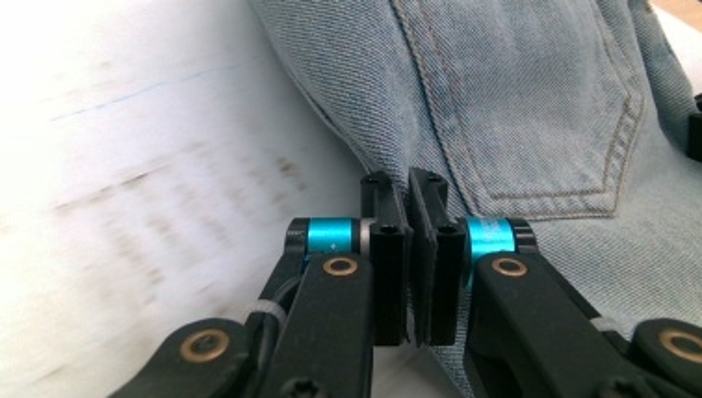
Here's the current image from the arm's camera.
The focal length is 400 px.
Estimate the distance from the camera to the shorts at (528, 90). Roughly is fine.
158 millimetres
If I'm looking through this camera, how far away is the spot at pixel (481, 359)? Roughly is fine.
74 millimetres
What distance separates the spot at pixel (660, 41) from the shorts at (528, 90)? Roughly is fine.
90 millimetres
Distance, the spot at pixel (392, 283) to the spot at pixel (428, 199)? Roughly is fine.
21 millimetres
ok so the spot at pixel (52, 318) and the spot at pixel (392, 283), which one is further away from the camera in this shot
The spot at pixel (52, 318)
what depth is the spot at pixel (428, 199) at
Roughly is fine.
90 millimetres
Does the gap between the lens and the spot at pixel (673, 66) exceed 100 millimetres? Write 1 for yes and 0 for no.
1
the spot at pixel (660, 41) further from lens than the spot at pixel (457, 307)
Write 1 for yes and 0 for no.
1
